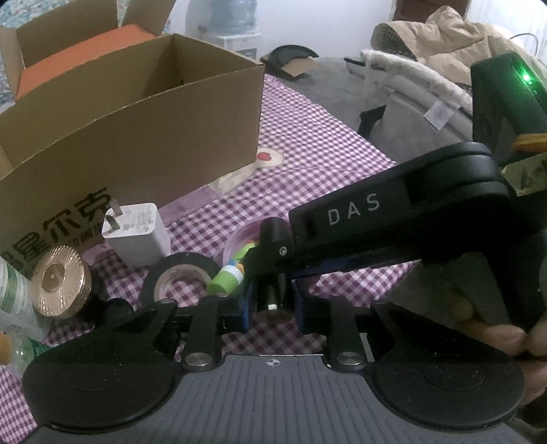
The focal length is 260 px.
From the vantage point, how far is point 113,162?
6.16 inches

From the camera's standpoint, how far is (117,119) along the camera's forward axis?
0.136 m

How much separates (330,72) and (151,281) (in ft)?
6.770

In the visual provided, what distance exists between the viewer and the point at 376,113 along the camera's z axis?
0.600m

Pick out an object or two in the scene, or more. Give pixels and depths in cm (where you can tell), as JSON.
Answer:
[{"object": "green-capped marker", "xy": [226, 280], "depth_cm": 14.1}, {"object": "black cylindrical tube", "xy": [272, 290], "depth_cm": 12.3}, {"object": "white plug-in charger", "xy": [137, 235], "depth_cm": 15.6}, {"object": "gold knurled round cap", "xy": [56, 287]}, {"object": "open brown cardboard box", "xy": [137, 136], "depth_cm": 15.7}]

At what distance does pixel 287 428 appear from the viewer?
0.039 meters

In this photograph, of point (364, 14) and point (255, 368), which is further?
point (364, 14)

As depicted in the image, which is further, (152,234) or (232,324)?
(152,234)

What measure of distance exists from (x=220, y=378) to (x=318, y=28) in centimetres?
229.2

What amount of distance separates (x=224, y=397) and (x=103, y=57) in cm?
37.9

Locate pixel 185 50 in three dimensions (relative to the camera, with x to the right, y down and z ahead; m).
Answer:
(-0.116, -0.229, 0.264)

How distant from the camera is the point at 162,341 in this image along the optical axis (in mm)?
73

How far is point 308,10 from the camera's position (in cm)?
142.3

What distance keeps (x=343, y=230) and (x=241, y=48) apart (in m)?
1.464

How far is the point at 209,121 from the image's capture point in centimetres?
19.3

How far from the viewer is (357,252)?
0.090 meters

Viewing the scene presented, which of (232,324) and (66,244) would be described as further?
(66,244)

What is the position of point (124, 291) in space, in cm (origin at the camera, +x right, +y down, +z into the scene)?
(-11.8, 5.3, 17.3)
